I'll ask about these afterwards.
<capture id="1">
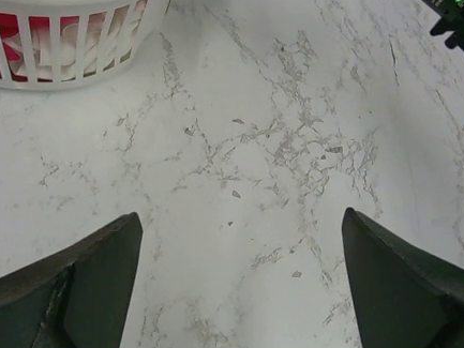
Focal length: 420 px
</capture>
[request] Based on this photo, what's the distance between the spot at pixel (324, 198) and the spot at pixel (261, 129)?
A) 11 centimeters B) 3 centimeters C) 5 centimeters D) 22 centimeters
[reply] A) 11 centimeters
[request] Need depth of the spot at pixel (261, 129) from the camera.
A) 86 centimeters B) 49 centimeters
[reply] B) 49 centimeters
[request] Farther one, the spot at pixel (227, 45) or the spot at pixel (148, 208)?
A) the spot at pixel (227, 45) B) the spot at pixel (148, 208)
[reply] A) the spot at pixel (227, 45)
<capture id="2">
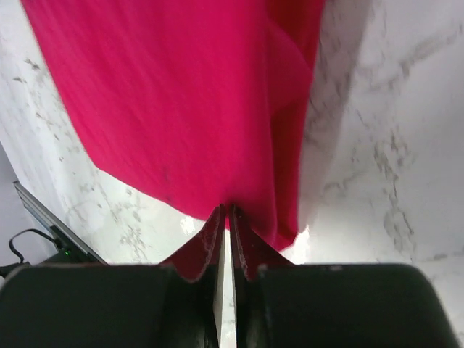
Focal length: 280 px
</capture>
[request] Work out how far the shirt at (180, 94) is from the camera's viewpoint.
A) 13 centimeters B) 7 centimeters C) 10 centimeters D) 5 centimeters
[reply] A) 13 centimeters
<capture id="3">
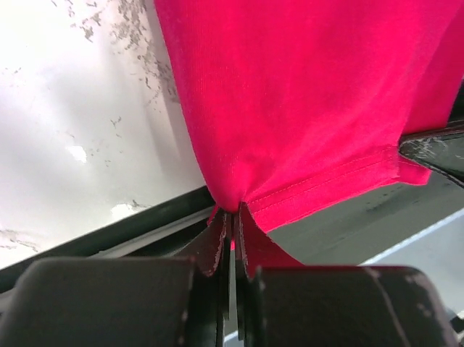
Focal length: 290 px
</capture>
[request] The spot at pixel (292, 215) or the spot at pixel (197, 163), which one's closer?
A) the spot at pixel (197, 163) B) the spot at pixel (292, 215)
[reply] A) the spot at pixel (197, 163)
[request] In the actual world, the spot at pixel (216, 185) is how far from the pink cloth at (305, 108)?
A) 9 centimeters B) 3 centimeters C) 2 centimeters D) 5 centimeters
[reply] D) 5 centimeters
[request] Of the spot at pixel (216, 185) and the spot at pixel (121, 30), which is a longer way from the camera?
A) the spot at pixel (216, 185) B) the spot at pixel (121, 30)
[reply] A) the spot at pixel (216, 185)
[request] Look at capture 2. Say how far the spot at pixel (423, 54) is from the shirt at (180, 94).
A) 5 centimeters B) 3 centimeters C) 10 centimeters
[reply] C) 10 centimeters
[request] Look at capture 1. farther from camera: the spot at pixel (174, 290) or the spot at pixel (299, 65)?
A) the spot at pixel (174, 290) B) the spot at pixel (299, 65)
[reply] B) the spot at pixel (299, 65)
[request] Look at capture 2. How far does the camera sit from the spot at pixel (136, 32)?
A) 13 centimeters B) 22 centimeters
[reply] A) 13 centimeters
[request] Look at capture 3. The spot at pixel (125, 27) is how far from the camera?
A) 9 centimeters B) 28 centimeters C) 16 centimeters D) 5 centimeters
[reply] A) 9 centimeters
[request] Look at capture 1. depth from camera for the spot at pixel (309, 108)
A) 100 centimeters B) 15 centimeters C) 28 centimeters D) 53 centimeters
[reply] D) 53 centimeters
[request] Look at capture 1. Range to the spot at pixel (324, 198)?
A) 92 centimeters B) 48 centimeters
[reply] B) 48 centimeters
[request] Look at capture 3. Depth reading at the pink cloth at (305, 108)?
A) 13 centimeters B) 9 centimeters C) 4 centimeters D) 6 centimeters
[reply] A) 13 centimeters
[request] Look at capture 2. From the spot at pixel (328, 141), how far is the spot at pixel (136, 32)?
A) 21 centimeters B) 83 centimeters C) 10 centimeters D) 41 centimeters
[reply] C) 10 centimeters
